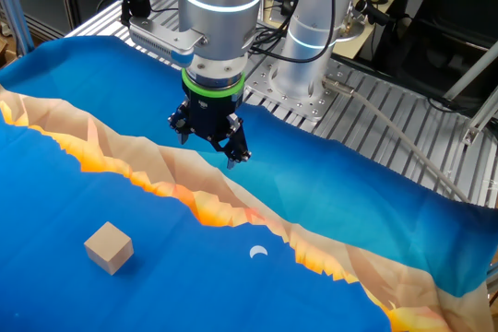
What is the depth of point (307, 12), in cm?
96.1
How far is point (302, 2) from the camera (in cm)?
96.1
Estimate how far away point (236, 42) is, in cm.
50.7
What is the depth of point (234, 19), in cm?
48.5
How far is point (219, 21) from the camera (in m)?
0.478
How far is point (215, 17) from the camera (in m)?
0.470
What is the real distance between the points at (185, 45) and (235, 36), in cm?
6.9
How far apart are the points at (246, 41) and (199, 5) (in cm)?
7.7
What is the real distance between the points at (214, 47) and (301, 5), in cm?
54.6
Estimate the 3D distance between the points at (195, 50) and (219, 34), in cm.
4.3
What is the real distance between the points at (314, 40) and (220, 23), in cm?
57.8
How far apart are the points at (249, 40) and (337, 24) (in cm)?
53.9
